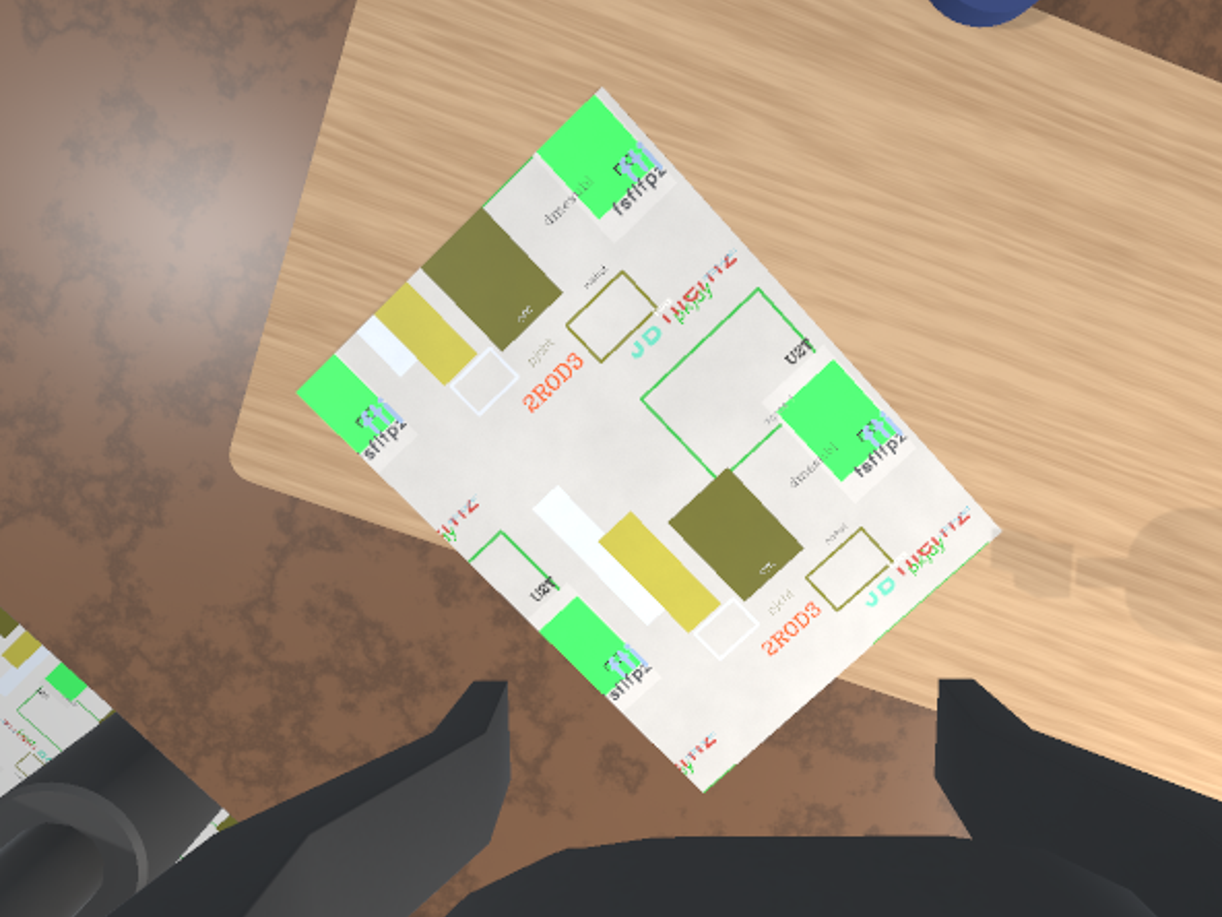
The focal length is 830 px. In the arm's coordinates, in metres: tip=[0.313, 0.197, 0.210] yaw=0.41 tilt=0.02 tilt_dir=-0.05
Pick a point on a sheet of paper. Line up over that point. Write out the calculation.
Sheet of paper: at (649, 447)
Where the gripper would land: (669, 451)
Gap right in the image: about -0.010 m
Gap up in the image: about 0.002 m
Image right, in the arm's axes = (cos(yaw), sin(yaw)) = (cos(0.41), sin(0.41)) = (0.917, 0.399)
Image up, in the arm's axes = (-sin(yaw), cos(yaw)) = (-0.399, 0.917)
Move = gap right * image right + gap up * image up = -0.010 * (0.917, 0.399) + 0.002 * (-0.399, 0.917) = (-0.010, -0.002) m
Target = tip + move = (0.313, 0.197) + (-0.010, -0.002) = (0.303, 0.195) m
Distance to move = sqrt((-0.010)^2 + (-0.002)^2) = 0.010 m
Lined up already (within 0.02 m)? 0.010 < 0.02, so yes
